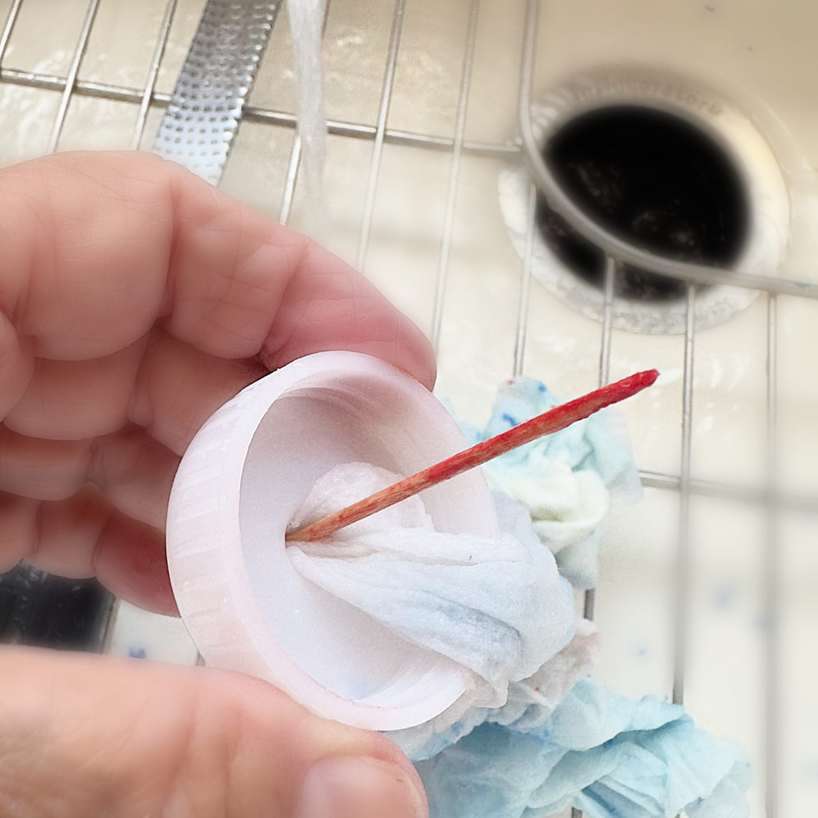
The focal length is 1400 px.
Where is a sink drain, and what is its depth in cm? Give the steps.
Position in the image: (649, 195)
Edges: (539, 143), (780, 256)
Span in pixels = sqrt((780 - 539)**2 + (256 - 143)**2) = 266 px
True span ~ 10.3 cm
Distance = focal length * true span / span in pixels = 1400 * 10.3 / 266 = 54.2 cm
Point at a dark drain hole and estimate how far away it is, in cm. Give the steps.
Position in the image: (645, 196)
Edges: (543, 153), (744, 238)
Span in pixels = sqrt((744 - 543)**2 + (238 - 153)**2) = 218 px
True span ~ 8.5 cm
Distance = focal length * true span / span in pixels = 1400 * 8.5 / 218 = 54.6 cm
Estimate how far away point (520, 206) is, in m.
0.521
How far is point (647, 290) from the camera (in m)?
0.517
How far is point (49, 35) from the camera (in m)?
0.523
